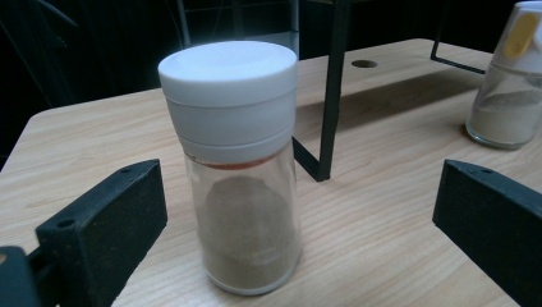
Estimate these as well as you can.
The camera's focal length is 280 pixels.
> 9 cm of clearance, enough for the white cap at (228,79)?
yes
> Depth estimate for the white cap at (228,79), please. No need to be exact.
8 cm
